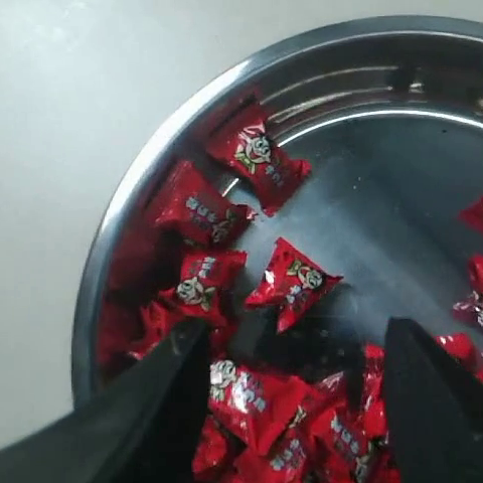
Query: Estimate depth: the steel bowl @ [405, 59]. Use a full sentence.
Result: The steel bowl @ [405, 59] is at a depth of 19.8 cm.
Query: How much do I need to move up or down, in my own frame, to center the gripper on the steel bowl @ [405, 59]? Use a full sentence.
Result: In the gripper's frame, the steel bowl @ [405, 59] sits relative to its pointing line, up or down, at 6.2 cm up.
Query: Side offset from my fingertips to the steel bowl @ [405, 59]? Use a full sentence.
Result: Centering the tool tip on the steel bowl @ [405, 59] calls for a sideways translation of 4.3 cm to the right.
